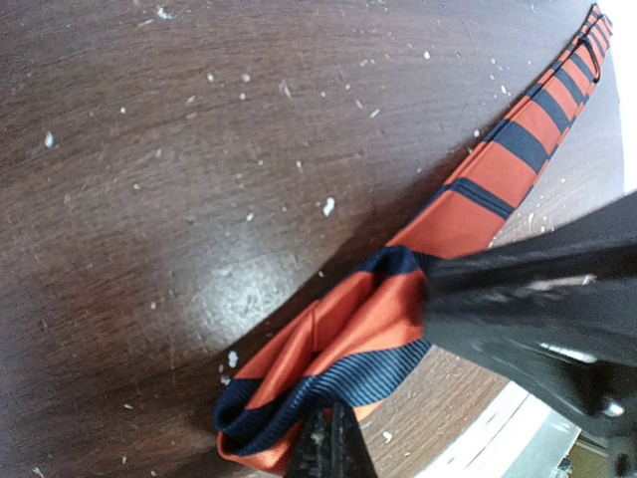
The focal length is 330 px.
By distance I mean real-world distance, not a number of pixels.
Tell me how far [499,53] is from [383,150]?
10.4cm

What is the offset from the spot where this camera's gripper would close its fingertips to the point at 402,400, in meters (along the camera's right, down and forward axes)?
(0.030, 0.012, 0.035)

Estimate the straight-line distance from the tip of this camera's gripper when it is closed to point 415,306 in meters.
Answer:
0.043

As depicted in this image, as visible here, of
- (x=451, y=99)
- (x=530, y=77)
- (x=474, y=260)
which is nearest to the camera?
(x=474, y=260)

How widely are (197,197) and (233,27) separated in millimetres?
45

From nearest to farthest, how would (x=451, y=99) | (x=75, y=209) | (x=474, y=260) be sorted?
(x=75, y=209) → (x=474, y=260) → (x=451, y=99)

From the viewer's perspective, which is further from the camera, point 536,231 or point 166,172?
point 536,231

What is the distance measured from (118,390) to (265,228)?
0.190ft

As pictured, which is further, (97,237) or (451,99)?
(451,99)

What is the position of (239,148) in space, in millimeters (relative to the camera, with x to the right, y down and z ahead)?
(-22, -25, 78)

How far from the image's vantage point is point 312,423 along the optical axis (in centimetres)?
7.9

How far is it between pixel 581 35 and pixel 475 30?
0.723 ft

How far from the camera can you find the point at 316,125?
0.089 m

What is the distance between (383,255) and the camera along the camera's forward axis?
3.78 inches

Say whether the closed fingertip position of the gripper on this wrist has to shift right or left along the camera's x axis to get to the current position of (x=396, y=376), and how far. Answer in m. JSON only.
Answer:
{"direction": "right", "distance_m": 0.020}

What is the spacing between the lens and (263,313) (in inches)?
3.48

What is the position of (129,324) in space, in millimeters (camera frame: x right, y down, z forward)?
(-47, 18, 69)

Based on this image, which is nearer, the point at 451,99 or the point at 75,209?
the point at 75,209

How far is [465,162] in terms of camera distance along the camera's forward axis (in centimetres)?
12.5

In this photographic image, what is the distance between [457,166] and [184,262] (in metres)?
0.106

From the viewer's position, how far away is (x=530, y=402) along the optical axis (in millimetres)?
234

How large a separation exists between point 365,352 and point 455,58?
0.120 metres

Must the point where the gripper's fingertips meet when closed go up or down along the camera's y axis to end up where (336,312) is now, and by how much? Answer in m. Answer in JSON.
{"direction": "up", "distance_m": 0.035}

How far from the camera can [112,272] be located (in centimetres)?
6.6

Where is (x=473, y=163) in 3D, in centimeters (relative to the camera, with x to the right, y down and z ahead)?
(5.7, -3.3, 12.0)

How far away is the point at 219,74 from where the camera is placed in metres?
0.072

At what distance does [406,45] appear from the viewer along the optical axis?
0.102 meters
